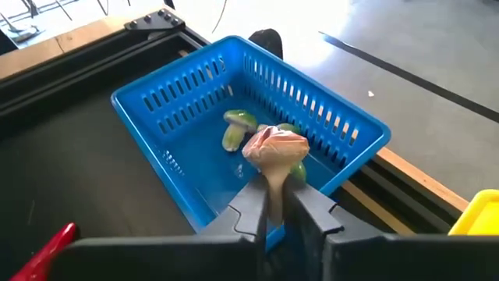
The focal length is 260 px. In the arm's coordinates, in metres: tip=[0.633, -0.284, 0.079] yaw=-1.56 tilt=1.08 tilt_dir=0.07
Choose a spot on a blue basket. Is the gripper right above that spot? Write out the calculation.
Blue basket: pixel (184, 92)
Where the gripper would land: (282, 246)
Gap right in the image ≈ -0.075 m
Gap up in the image ≈ 0.116 m
Image right, in the arm's axes = (cos(yaw), sin(yaw)) = (cos(-1.56), sin(-1.56)) = (0.011, -1.000)
Image up, in the arm's axes = (-sin(yaw), cos(yaw)) = (1.000, 0.011)
Move = gap right × image right + gap up × image up = -0.075 × (0.011, -1.000) + 0.116 × (1.000, 0.011) = (0.115, 0.076) m
New position = tip + move = (0.633, -0.284) + (0.115, 0.076) = (0.748, -0.208) m
Distance to move = √(0.115² + 0.076²) = 0.138 m
Lined up (within 0.02 m)? 0.138 ≥ 0.02, so no
